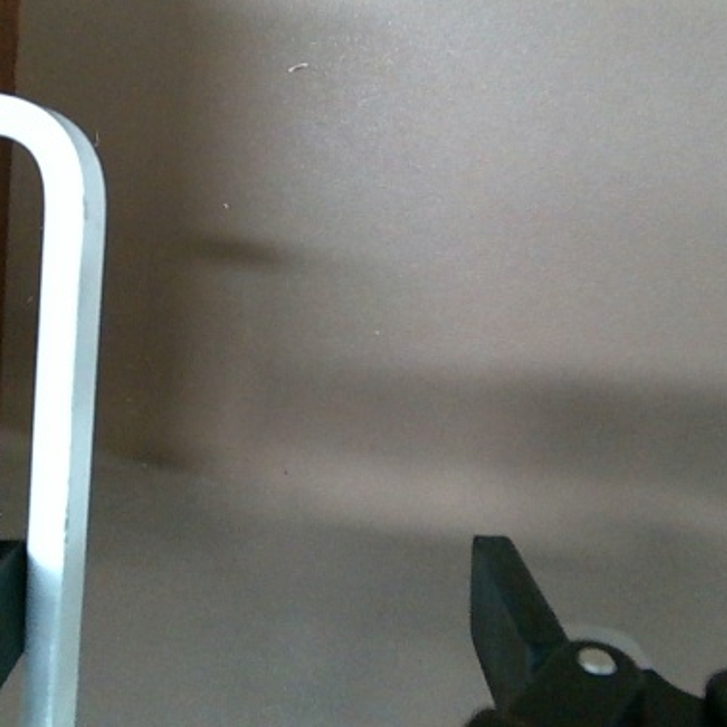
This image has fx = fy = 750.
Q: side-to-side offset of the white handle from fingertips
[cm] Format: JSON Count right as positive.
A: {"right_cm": -3.0}
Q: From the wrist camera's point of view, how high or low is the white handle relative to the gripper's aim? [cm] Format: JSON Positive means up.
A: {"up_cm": 7.9}
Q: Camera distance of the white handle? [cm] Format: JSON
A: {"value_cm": 13.3}
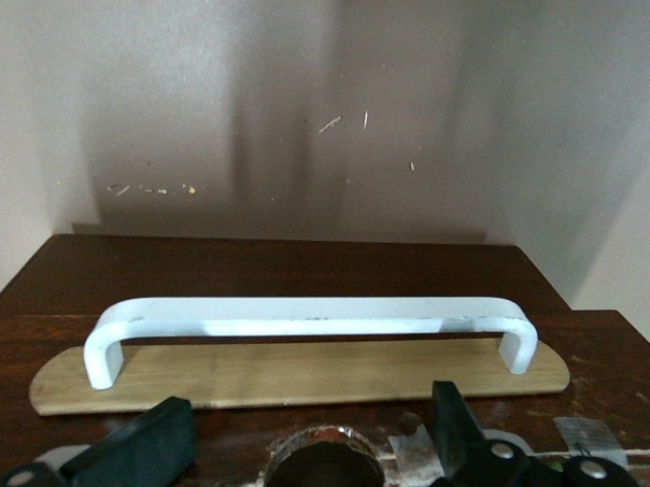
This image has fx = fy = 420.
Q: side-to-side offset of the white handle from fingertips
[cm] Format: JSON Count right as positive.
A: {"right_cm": -5.8}
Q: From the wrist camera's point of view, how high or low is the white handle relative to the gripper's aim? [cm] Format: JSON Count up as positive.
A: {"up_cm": 3.3}
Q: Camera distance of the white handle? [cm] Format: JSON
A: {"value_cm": 15.3}
